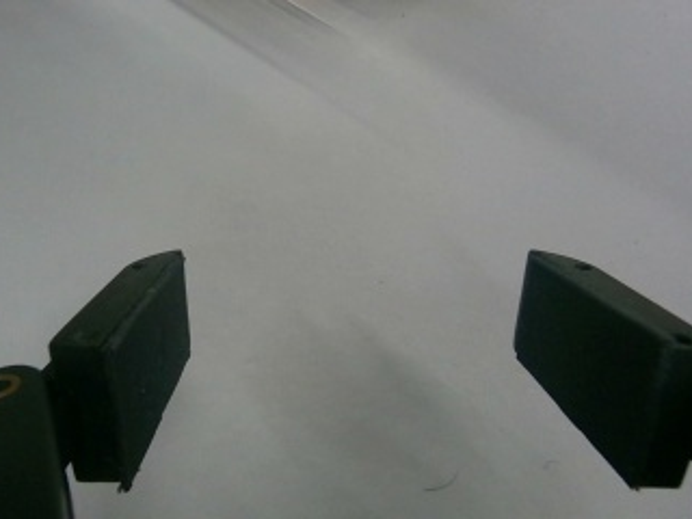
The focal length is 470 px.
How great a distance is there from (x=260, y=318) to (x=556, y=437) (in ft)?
0.29

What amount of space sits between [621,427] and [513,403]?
0.07m

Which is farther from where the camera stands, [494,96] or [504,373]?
[494,96]

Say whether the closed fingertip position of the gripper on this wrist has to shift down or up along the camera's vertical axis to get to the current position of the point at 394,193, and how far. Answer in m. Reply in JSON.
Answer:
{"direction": "up", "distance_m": 0.029}

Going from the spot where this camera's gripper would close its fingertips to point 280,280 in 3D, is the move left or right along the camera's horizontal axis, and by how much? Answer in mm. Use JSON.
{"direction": "left", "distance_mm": 20}

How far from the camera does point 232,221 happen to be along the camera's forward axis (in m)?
0.15

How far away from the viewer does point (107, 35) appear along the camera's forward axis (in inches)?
6.94

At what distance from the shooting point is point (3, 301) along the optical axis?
0.401ft

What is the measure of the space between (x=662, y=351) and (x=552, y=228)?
0.358 ft

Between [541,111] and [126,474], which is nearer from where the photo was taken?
[126,474]

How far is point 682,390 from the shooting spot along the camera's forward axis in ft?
0.22

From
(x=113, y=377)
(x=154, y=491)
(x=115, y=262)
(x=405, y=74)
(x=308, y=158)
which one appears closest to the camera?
(x=113, y=377)

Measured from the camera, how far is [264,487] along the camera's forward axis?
114 mm

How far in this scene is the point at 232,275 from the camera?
0.455 ft

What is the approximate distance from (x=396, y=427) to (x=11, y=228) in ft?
0.41

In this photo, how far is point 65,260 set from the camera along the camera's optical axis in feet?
0.43

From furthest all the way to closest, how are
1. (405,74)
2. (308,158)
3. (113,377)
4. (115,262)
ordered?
(405,74)
(308,158)
(115,262)
(113,377)

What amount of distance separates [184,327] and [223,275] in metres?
0.04

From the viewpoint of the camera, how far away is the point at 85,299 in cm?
12.7

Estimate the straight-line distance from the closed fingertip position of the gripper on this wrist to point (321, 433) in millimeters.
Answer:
41

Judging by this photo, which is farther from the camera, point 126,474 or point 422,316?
point 422,316

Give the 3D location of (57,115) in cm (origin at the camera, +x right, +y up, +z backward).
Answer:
(-10.0, 5.0, -15.4)

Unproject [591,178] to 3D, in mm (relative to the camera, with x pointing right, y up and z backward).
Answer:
(92, 31, -185)

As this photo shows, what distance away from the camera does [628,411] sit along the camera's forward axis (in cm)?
7.3

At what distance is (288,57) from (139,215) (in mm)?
91

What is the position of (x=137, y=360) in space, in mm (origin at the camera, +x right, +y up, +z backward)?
(-33, -16, -72)

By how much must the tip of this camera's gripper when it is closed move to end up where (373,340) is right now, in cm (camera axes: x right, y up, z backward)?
(0.8, -1.7, -2.5)
